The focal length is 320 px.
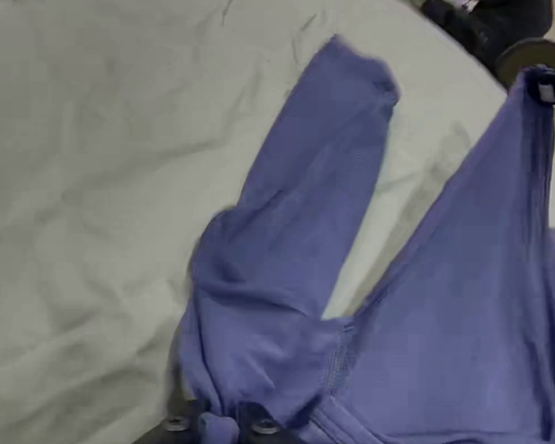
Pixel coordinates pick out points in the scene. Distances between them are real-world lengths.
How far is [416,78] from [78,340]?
0.47 m

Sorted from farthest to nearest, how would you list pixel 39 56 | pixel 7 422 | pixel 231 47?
pixel 231 47 > pixel 39 56 > pixel 7 422

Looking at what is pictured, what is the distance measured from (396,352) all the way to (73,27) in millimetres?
318

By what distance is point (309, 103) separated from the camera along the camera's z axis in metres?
0.24

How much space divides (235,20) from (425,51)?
0.41 meters

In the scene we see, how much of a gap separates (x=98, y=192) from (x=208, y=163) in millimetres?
63

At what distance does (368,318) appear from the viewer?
6.76 inches

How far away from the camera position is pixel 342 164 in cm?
21.9

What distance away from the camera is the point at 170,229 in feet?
0.49

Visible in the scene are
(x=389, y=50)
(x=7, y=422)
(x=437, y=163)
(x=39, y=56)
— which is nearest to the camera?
(x=7, y=422)

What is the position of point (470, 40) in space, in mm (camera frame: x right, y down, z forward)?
(872, -816, 1135)

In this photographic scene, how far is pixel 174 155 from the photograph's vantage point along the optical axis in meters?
0.17

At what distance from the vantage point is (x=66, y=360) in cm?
10.2

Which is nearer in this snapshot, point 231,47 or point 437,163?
point 231,47

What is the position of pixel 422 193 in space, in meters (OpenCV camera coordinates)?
(0.124, -0.026, 0.259)

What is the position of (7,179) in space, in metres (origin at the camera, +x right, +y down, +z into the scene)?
(-0.133, -0.026, 0.122)

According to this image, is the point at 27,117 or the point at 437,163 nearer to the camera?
the point at 27,117

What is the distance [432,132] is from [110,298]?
0.35 meters

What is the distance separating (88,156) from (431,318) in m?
0.23

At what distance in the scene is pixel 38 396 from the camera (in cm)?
9.0

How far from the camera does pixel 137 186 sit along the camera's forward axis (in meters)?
0.15

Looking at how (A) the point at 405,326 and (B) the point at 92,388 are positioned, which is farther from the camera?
(A) the point at 405,326

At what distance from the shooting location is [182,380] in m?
0.12
